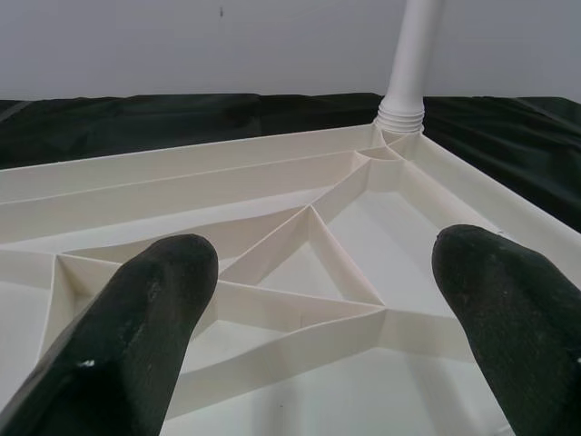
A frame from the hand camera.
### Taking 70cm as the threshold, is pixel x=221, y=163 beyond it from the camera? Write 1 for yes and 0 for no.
0

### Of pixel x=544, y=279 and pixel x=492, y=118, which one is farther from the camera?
pixel x=492, y=118

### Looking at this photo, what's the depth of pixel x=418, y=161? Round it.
approximately 35cm

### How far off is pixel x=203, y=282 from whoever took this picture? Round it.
approximately 9cm

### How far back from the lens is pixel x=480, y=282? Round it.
approximately 8cm

